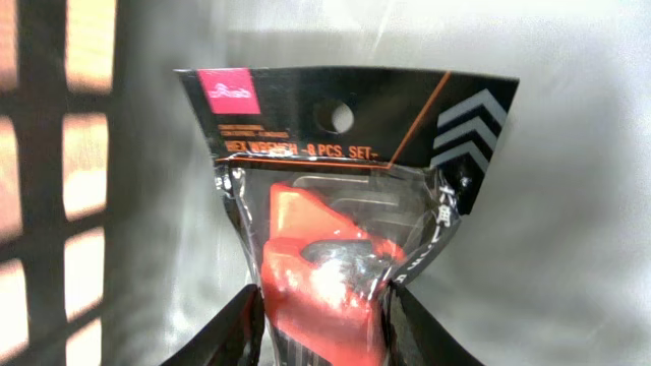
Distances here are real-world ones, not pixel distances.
the spot at pixel (178,89) → the spot at pixel (50,203) length = 0.047 metres
the spot at pixel (150,58)–the spot at pixel (598,21) distance = 0.124 metres
Euclidean distance the spot at pixel (123,255) to the spot at pixel (377,302) = 0.088 metres
depth of the spot at pixel (178,89) = 0.104 metres
the spot at pixel (377,302) depth (from camera) = 0.096 metres
